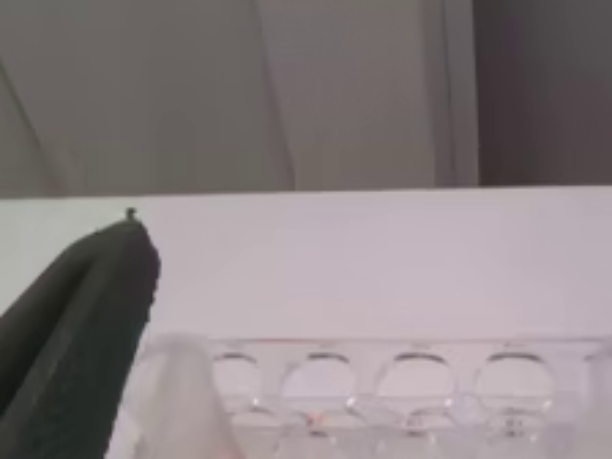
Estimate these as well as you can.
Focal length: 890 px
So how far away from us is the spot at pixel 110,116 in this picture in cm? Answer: Somewhere near 142.5 centimetres.
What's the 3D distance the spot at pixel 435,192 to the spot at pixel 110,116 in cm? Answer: approx 101.5 centimetres
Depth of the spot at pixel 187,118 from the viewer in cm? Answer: The depth is 140.2 centimetres.
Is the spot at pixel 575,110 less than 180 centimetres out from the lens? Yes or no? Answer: yes
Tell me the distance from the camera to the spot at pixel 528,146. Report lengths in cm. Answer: Its depth is about 130.2 centimetres.
